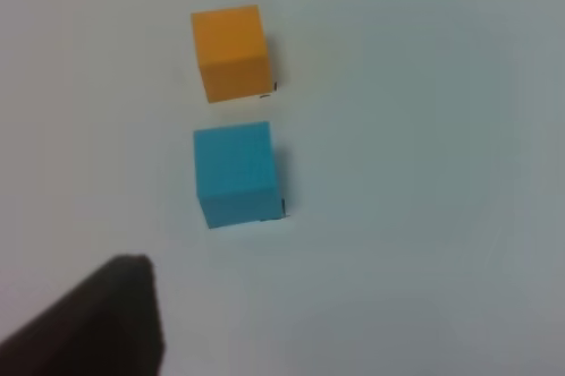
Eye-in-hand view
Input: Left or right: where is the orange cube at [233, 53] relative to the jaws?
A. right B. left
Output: B
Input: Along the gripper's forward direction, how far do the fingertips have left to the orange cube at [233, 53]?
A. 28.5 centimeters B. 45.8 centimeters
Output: A
